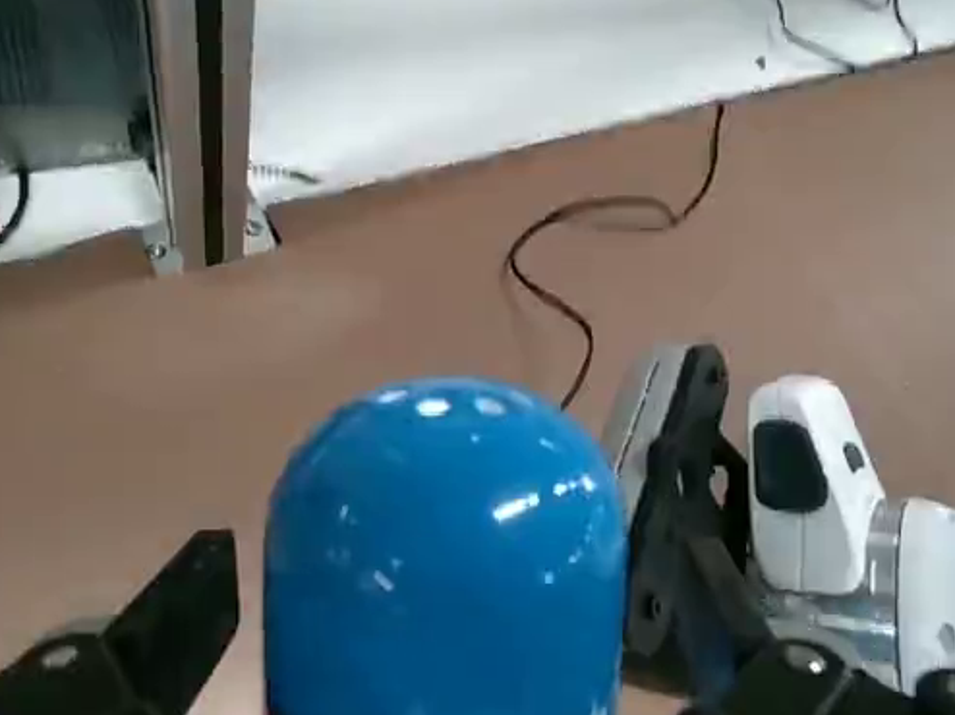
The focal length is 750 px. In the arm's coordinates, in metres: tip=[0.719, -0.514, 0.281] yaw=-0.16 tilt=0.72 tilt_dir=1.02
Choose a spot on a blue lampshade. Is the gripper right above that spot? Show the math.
Blue lampshade: pixel (443, 582)
Going straight down, the gripper lands at: (462, 543)
Offset right in the image ≈ -0.013 m
Offset up in the image ≈ -0.015 m
Image right, in the arm's axes = (cos(yaw), sin(yaw)) = (cos(-0.16), sin(-0.16)) = (0.987, -0.159)
Image up, in the arm's axes = (-sin(yaw), cos(yaw)) = (0.159, 0.987)
Move = offset right × image right + offset up × image up = -0.013 × (0.987, -0.159) + (-0.015) × (0.159, 0.987) = (-0.015, -0.013) m
Goal = tip + move = (0.719, -0.514) + (-0.015, -0.013) = (0.704, -0.527) m
Distance to move = √((-0.015)² + (-0.013)²) = 0.01985 m
Lined up (within 0.02 m)? 0.01985 < 0.02, so yes
